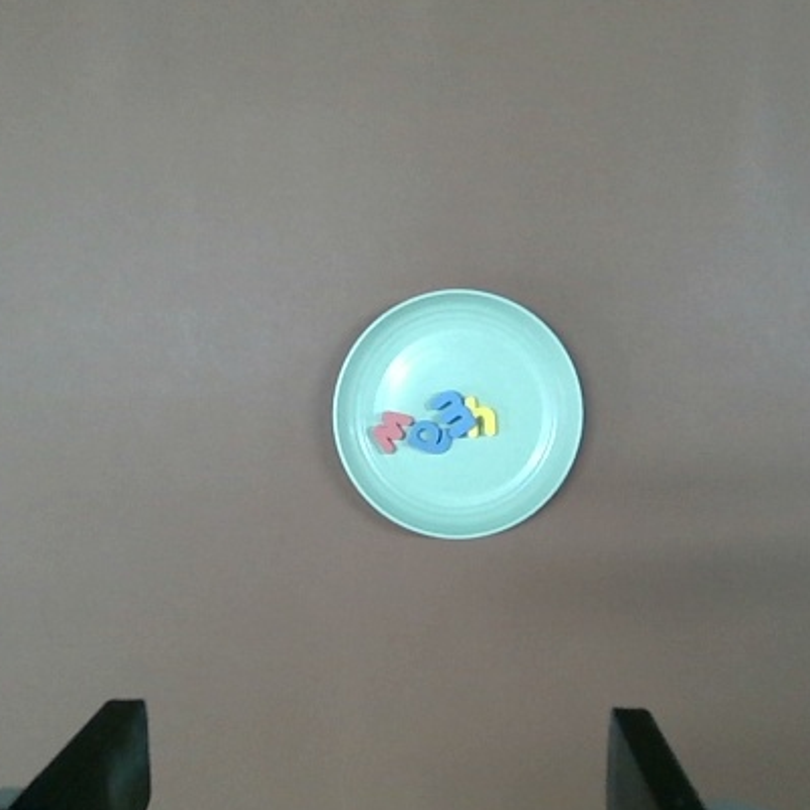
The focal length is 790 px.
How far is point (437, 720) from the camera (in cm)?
67.8
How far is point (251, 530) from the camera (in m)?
0.66
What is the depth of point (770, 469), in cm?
65.7
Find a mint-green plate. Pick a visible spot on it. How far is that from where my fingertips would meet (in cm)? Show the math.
Where the fingertips would meet: pixel (379, 747), depth ~ 16.4 cm
Mint-green plate: pixel (469, 342), depth ~ 64.2 cm
Forward = object depth - fingertip depth = 64.2 - 16.4 = 47.8 cm
Right of the fingertips ~ 4.4 cm
Down from the fingertips ~ -15.1 cm
Distance = sqrt(forward**2 + right**2 + down**2) = sqrt(47.8**2 + 4.4**2 + (-15.1)**2) = 50.3 cm
